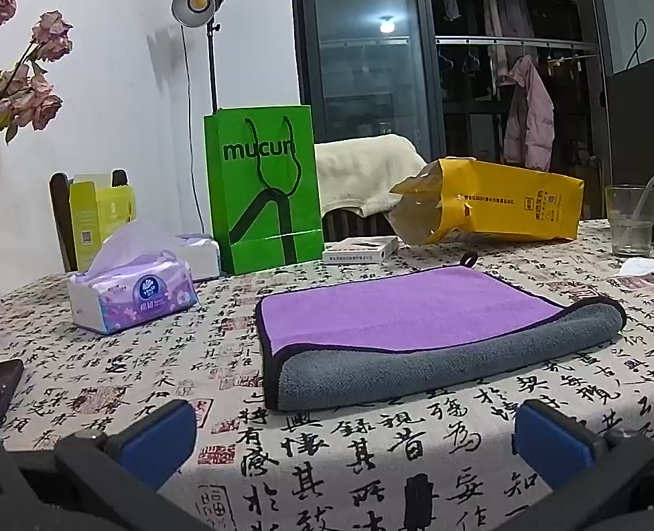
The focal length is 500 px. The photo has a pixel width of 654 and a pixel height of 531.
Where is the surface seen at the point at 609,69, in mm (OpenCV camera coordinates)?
(1525, -1093, 2274)

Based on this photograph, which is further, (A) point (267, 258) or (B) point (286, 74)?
(B) point (286, 74)

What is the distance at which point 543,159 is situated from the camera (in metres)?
2.755

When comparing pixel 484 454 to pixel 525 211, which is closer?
pixel 484 454

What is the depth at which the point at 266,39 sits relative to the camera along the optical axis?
2135 mm

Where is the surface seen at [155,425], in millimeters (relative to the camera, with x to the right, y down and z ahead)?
(-43, 39, 114)

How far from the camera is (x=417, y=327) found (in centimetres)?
44.7

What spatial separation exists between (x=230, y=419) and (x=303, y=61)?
2.218 meters

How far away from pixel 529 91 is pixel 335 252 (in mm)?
2553

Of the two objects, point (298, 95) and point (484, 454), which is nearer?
point (484, 454)

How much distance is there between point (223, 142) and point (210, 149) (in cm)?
4.6

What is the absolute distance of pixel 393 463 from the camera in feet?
0.863

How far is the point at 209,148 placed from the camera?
2.655 feet

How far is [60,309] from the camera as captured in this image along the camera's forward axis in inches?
26.58

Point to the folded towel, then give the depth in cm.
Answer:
(427, 334), 42.8 cm

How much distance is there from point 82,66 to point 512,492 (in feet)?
4.824

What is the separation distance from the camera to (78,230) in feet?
2.358

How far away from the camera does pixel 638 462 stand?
7.5 cm
